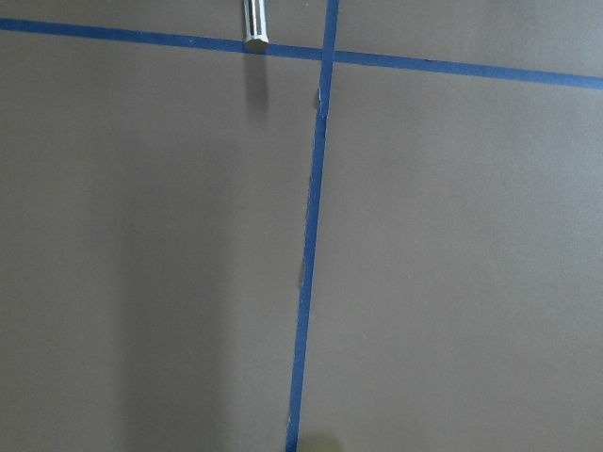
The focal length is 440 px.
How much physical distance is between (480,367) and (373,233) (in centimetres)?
15.5

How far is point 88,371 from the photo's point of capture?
1.239 ft

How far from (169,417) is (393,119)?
327 millimetres

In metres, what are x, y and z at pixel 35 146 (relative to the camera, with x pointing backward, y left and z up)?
(-0.373, 0.229, 0.067)

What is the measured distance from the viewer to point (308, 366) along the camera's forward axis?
384 millimetres

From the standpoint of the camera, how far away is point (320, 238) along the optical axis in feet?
1.255

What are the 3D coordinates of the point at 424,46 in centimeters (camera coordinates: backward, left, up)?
(-38.3, -10.7, 15.7)

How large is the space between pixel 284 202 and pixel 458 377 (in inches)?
8.66

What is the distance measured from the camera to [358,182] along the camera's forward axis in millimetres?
383

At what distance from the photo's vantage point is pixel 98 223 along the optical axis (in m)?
0.376

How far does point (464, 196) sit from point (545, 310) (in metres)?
0.127

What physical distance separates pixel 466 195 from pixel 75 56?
0.360m

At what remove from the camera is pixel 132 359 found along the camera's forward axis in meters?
0.379

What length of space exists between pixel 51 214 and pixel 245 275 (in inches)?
6.87

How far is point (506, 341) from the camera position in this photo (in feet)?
1.281

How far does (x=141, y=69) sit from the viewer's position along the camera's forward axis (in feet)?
1.229

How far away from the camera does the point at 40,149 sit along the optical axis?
1.223 ft

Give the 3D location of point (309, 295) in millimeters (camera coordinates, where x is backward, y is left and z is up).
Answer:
(-383, -6, -62)
